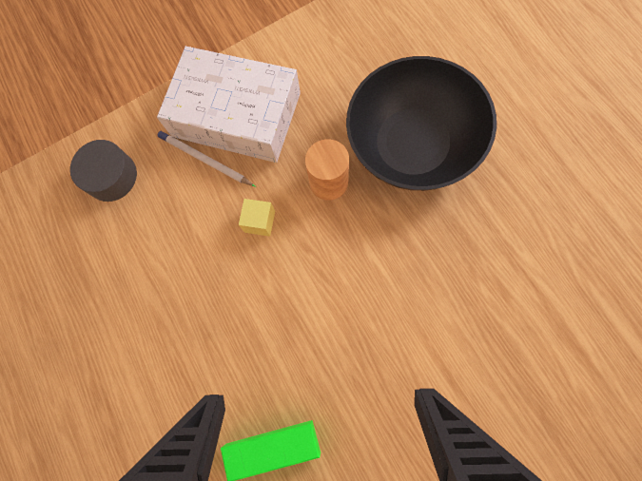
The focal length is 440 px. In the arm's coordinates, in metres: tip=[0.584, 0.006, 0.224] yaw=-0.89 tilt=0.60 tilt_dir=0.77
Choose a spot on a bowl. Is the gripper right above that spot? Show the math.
Bowl: at (421, 123)
Going straight down, the gripper lands at: (333, 371)
Gap right in the picture ≈ 0.093 m
Gap up in the picture ≈ 0.224 m
Picture right, in the arm's axes = (cos(yaw), sin(yaw)) = (cos(-0.89), sin(-0.89)) = (0.629, -0.777)
Picture up, in the arm's axes = (-sin(yaw), cos(yaw)) = (0.777, 0.629)
Move = gap right × picture right + gap up × picture up = 0.093 × (0.629, -0.777) + 0.224 × (0.777, 0.629) = (0.233, 0.069) m
Goal = tip + move = (0.584, 0.006) + (0.233, 0.069) = (0.817, 0.075) m
Length of the move = √(0.233² + 0.069²) = 0.243 m
Lined up (within 0.02 m)? 0.243 ≥ 0.02, so no
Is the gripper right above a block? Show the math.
Block: at (270, 451)
Going straight down, the gripper lands at: (333, 371)
Gap right in the picture ≈ -0.051 m
Gap up in the picture ≈ -0.059 m
Picture right, in the arm's axes = (cos(yaw), sin(yaw)) = (cos(-0.89), sin(-0.89)) = (0.629, -0.777)
Picture up, in the arm's axes = (-sin(yaw), cos(yaw)) = (0.777, 0.629)
Move = gap right × picture right + gap up × picture up = -0.051 × (0.629, -0.777) + (-0.059) × (0.777, 0.629) = (-0.078, 0.003) m
Goal = tip + move = (0.584, 0.006) + (-0.078, 0.003) = (0.506, 0.009) m
Length of the move = √((-0.078)² + 0.003²) = 0.078 m
Lined up (within 0.02 m)? 0.078 ≥ 0.02, so no
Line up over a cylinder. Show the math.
Cylinder: at (327, 168)
Going straight down, the gripper lands at: (333, 371)
Gap right in the picture ≈ 0.003 m
Gap up in the picture ≈ 0.165 m
Picture right, in the arm's axes = (cos(yaw), sin(yaw)) = (cos(-0.89), sin(-0.89)) = (0.629, -0.777)
Picture up, in the arm's axes = (-sin(yaw), cos(yaw)) = (0.777, 0.629)
Move = gap right × picture right + gap up × picture up = 0.003 × (0.629, -0.777) + 0.165 × (0.777, 0.629) = (0.130, 0.101) m
Goal = tip + move = (0.584, 0.006) + (0.130, 0.101) = (0.714, 0.107) m
Length of the move = √(0.130² + 0.101²) = 0.165 m
Lined up already (within 0.02 m)? 0.165 ≥ 0.02, so no
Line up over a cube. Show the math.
Cube: at (257, 217)
Going straight down, the gripper lands at: (333, 371)
Gap right in the picture ≈ -0.060 m
Gap up in the picture ≈ 0.134 m
Picture right, in the arm's axes = (cos(yaw), sin(yaw)) = (cos(-0.89), sin(-0.89)) = (0.629, -0.777)
Picture up, in the arm's axes = (-sin(yaw), cos(yaw)) = (0.777, 0.629)
Move = gap right × picture right + gap up × picture up = -0.060 × (0.629, -0.777) + 0.134 × (0.777, 0.629) = (0.066, 0.131) m
Goal = tip + move = (0.584, 0.006) + (0.066, 0.131) = (0.650, 0.137) m
Length of the move = √(0.066² + 0.131²) = 0.147 m
Lined up already (within 0.02 m)? 0.147 ≥ 0.02, so no
